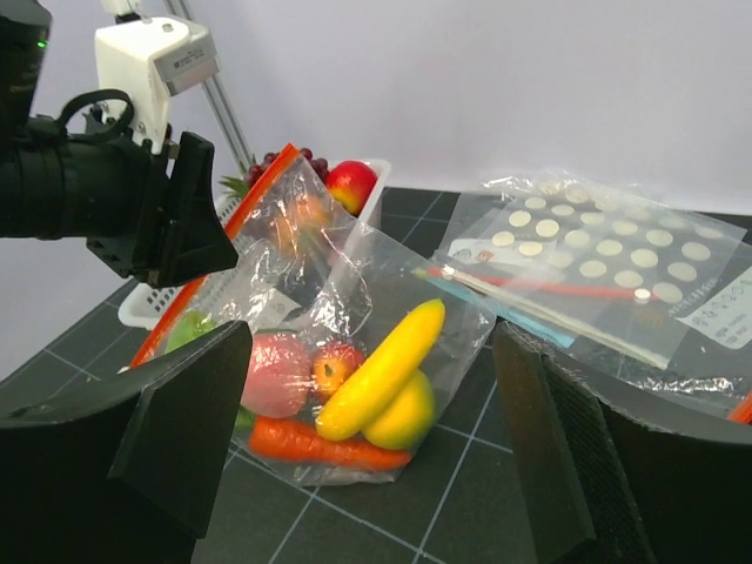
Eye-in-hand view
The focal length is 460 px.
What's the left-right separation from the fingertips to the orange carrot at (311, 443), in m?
That's 0.051 metres to the left.
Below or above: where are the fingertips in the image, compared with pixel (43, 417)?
In the image, the fingertips are above pixel (43, 417).
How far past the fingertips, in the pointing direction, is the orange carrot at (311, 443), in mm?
Close to 57 millimetres.
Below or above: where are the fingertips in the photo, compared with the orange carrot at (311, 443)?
In the photo, the fingertips are above the orange carrot at (311, 443).
